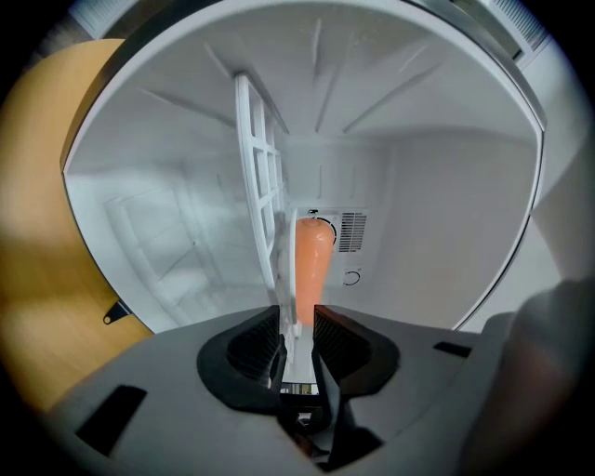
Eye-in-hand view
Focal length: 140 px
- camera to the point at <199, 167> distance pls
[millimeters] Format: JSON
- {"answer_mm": 215}
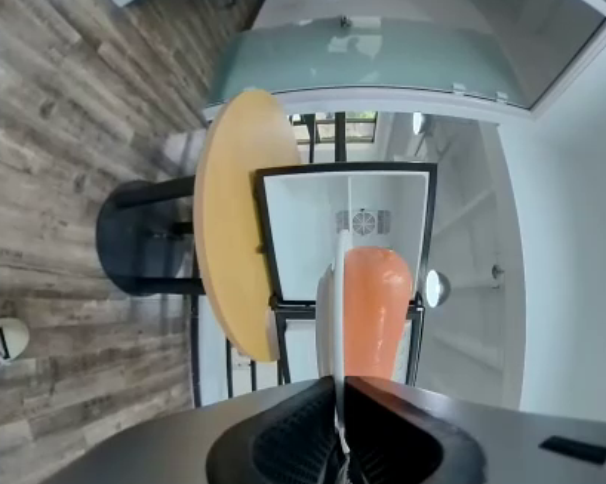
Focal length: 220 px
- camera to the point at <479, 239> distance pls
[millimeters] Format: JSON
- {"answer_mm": 2529}
